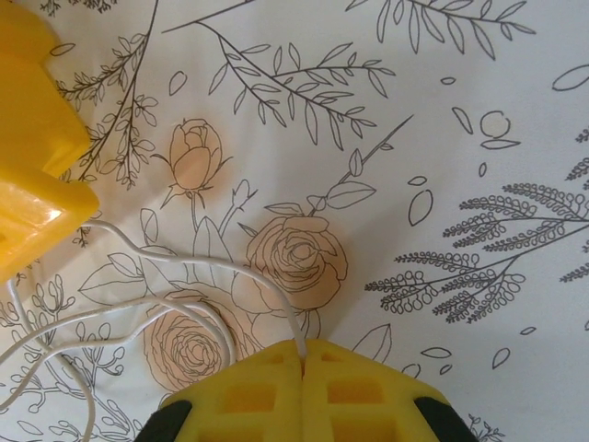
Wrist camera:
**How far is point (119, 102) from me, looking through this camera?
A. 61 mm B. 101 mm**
B. 101 mm

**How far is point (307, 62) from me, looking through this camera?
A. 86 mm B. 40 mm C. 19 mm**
A. 86 mm

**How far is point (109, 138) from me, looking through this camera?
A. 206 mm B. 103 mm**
B. 103 mm

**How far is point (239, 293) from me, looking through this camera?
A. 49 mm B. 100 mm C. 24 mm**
B. 100 mm

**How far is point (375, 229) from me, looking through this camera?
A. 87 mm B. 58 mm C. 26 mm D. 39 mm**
A. 87 mm

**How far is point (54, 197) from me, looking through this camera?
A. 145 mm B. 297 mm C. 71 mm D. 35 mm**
C. 71 mm

